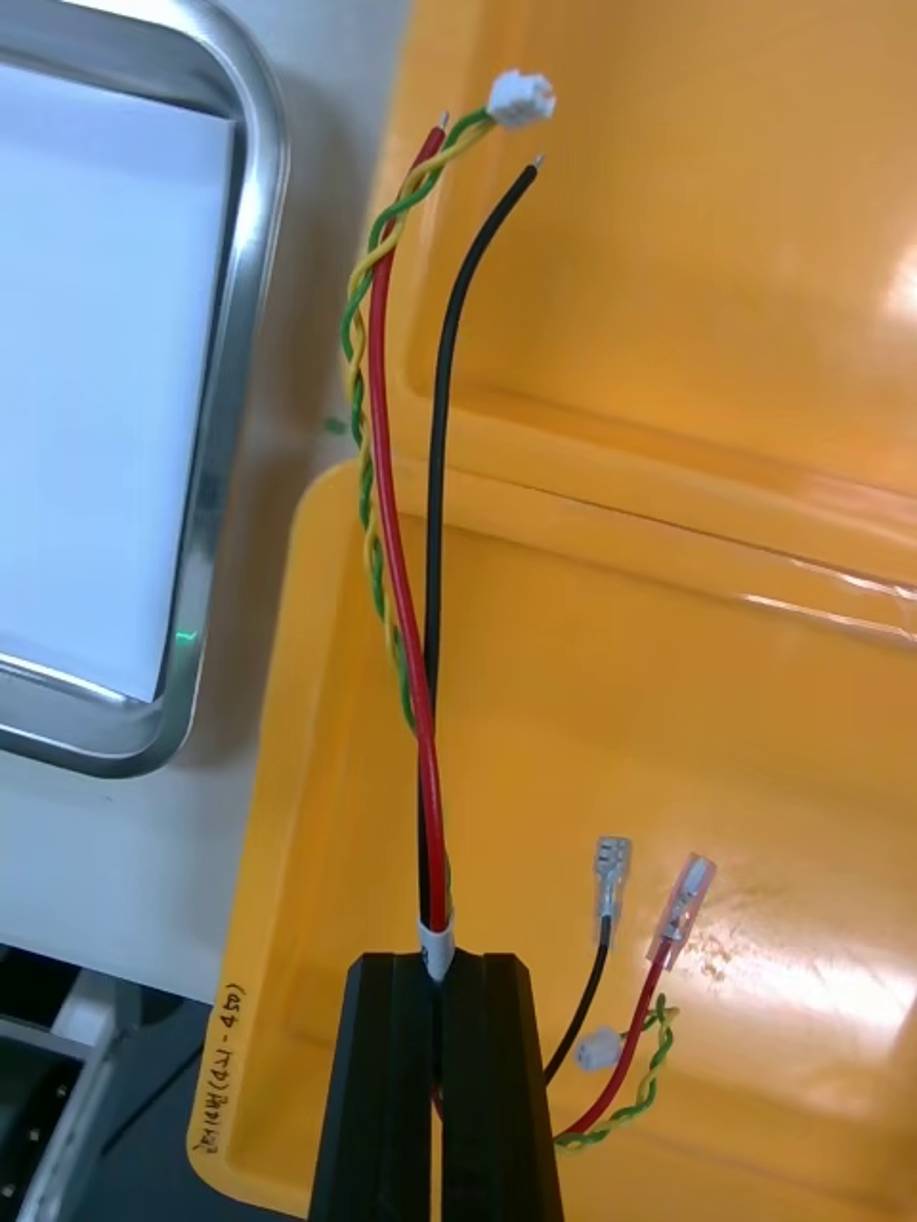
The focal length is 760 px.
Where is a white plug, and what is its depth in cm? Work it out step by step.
Position in the image: (602, 1051)
Opposite edges: (577, 1050), (619, 1050)
Size in the image = 619 - 577 = 42 px
Physical size ≈ 1.9 cm
Depth = focal length * physical size / size in the image = 760 * 1.9 / 42 = 34.4 cm
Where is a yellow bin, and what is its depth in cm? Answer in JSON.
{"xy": [682, 478], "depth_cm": 19.6}
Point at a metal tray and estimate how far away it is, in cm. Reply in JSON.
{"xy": [176, 52], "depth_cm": 22.0}
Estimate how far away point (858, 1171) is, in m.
0.34
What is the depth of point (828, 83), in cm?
21.8
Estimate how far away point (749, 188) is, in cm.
22.9
